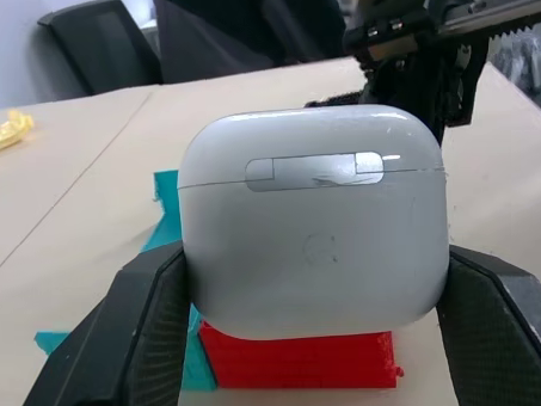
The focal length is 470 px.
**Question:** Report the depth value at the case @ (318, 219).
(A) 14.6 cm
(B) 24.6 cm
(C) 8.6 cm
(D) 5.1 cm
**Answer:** C

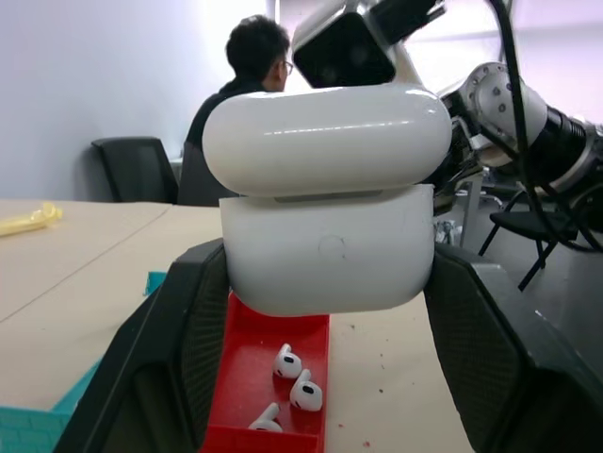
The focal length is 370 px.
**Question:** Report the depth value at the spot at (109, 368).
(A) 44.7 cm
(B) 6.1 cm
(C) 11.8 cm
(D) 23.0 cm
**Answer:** B

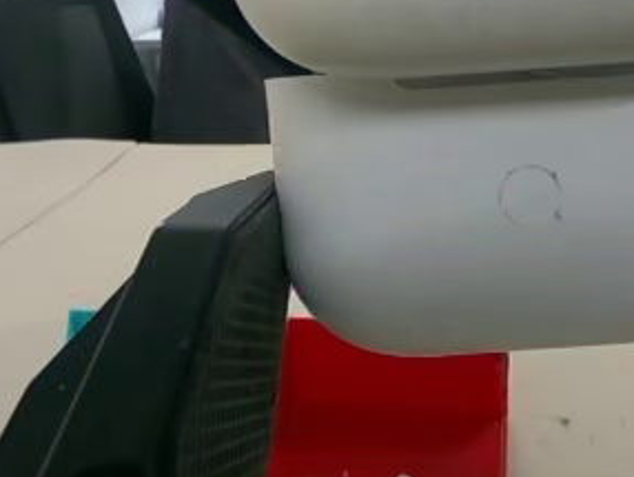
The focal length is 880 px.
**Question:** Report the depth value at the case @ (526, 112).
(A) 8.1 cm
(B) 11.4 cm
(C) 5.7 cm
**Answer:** A

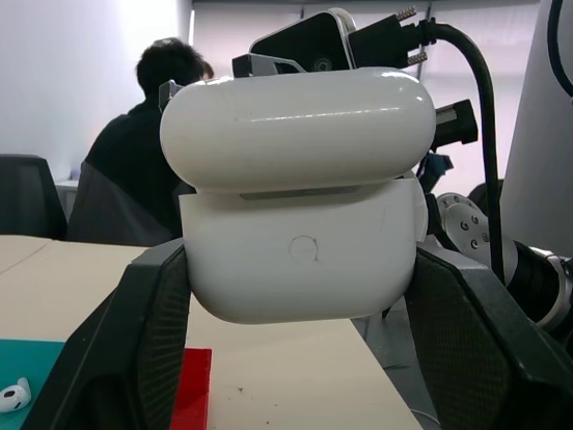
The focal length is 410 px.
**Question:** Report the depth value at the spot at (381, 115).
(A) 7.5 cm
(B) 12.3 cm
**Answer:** A

